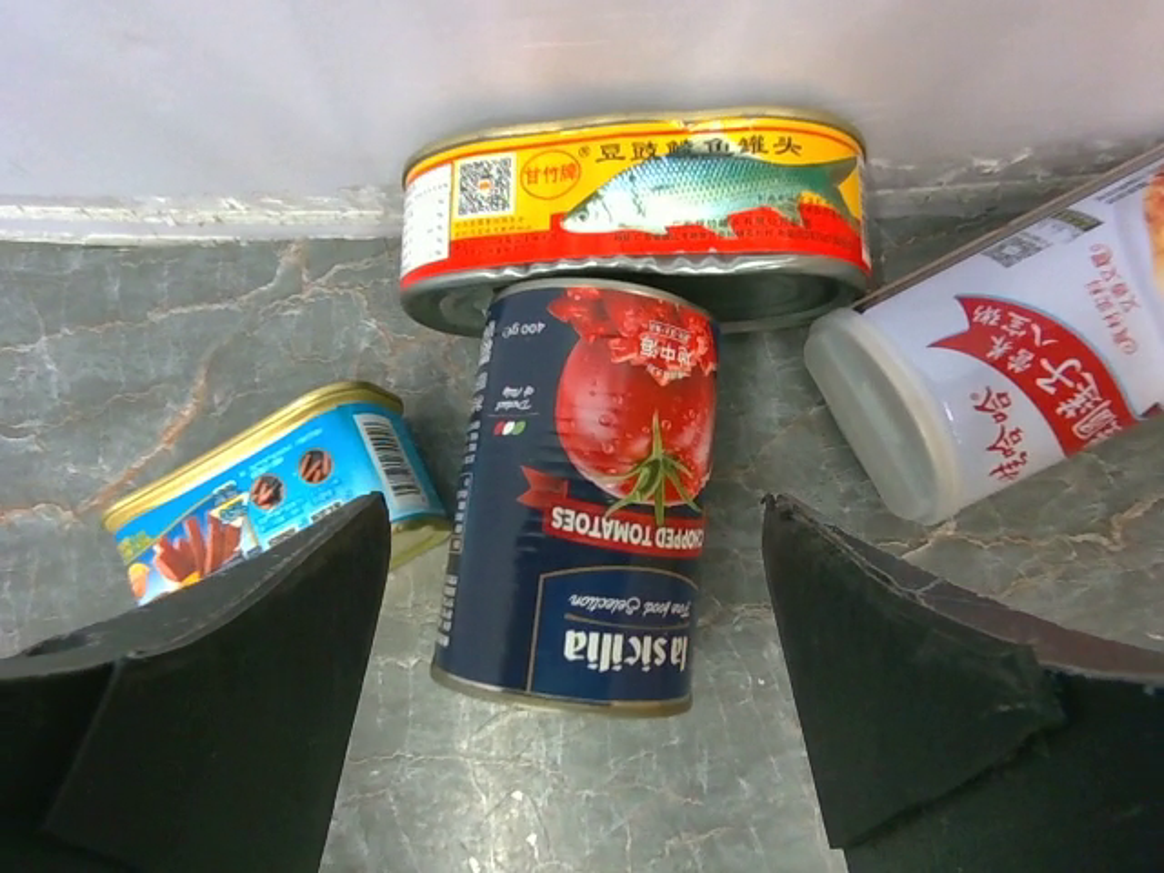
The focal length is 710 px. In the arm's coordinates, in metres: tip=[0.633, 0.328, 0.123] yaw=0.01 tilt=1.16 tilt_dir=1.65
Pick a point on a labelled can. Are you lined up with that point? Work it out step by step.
Labelled can: at (568, 610)
Going straight down, the gripper lands at: (591, 534)
Error right in the picture ≈ -0.006 m
Error up in the picture ≈ -0.019 m
Picture right, in the arm's axes = (cos(yaw), sin(yaw)) = (cos(0.01), sin(0.01)) = (1.000, 0.010)
Picture up, in the arm's axes = (-sin(yaw), cos(yaw)) = (-0.010, 1.000)
Move = error right * picture right + error up * picture up = -0.006 * (1.000, 0.010) + (-0.019) * (-0.010, 1.000) = (-0.006, -0.019) m
Goal = tip + move = (0.633, 0.328) + (-0.006, -0.019) = (0.627, 0.309) m
Length of the move = sqrt((-0.006)^2 + (-0.019)^2) = 0.01992 m
Lined up (within 0.02 m)? 0.01992 < 0.02, so yes
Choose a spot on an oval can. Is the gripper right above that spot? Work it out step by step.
Oval can: at (733, 208)
Going straight down, the gripper lands at: (591, 534)
Error right in the picture ≈ 0.039 m
Error up in the picture ≈ 0.085 m
Picture right, in the arm's axes = (cos(yaw), sin(yaw)) = (cos(0.01), sin(0.01)) = (1.000, 0.010)
Picture up, in the arm's axes = (-sin(yaw), cos(yaw)) = (-0.010, 1.000)
Move = error right * picture right + error up * picture up = 0.039 * (1.000, 0.010) + 0.085 * (-0.010, 1.000) = (0.038, 0.085) m
Goal = tip + move = (0.633, 0.328) + (0.038, 0.085) = (0.671, 0.413) m
Length of the move = sqrt(0.038^2 + 0.085^2) = 0.093 m
Lined up (within 0.02 m)? 0.093 >= 0.02, so no
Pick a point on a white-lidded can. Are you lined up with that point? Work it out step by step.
White-lidded can: at (1012, 353)
Going straight down, the gripper lands at: (591, 534)
Error right in the picture ≈ 0.103 m
Error up in the picture ≈ 0.041 m
Picture right, in the arm's axes = (cos(yaw), sin(yaw)) = (cos(0.01), sin(0.01)) = (1.000, 0.010)
Picture up, in the arm's axes = (-sin(yaw), cos(yaw)) = (-0.010, 1.000)
Move = error right * picture right + error up * picture up = 0.103 * (1.000, 0.010) + 0.041 * (-0.010, 1.000) = (0.103, 0.042) m
Goal = tip + move = (0.633, 0.328) + (0.103, 0.042) = (0.736, 0.370) m
Length of the move = sqrt(0.103^2 + 0.042^2) = 0.111 m
Lined up (within 0.02 m)? 0.111 >= 0.02, so no
